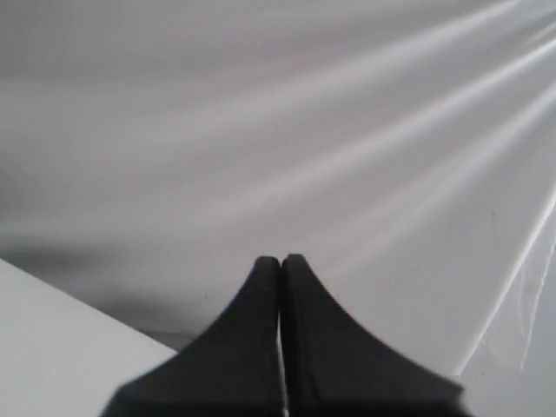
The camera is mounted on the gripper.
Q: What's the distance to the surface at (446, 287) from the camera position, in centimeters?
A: 72.1cm
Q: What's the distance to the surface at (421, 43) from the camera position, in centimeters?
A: 56.2cm
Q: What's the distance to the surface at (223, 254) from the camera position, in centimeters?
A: 71.0cm
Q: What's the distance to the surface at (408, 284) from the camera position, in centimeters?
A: 71.6cm
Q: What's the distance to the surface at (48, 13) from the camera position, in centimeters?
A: 49.1cm
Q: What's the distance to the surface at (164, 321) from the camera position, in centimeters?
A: 73.9cm
